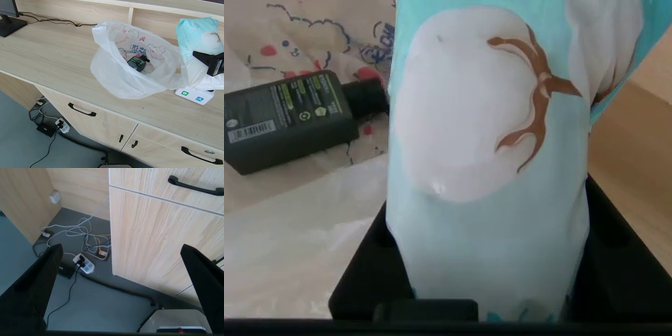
Query: Find the depth of pixel x=371, y=134.
Result: About 29.2 cm.
Query: If I'm looking through this camera, how far away is pixel x=635, y=86?
Result: About 35.2 cm.
Query: What is the distance between the camera and pixel x=352, y=43?
Result: About 34.5 cm.
Query: am i right that pixel x=301, y=165 is further from camera than pixel x=317, y=45
Result: No.
Query: Is the separation between pixel x=248, y=188 and the camera under 50 cm?
Result: Yes.
Query: Can you tell how far pixel x=294, y=41 is from the camera?
Result: About 33.8 cm.
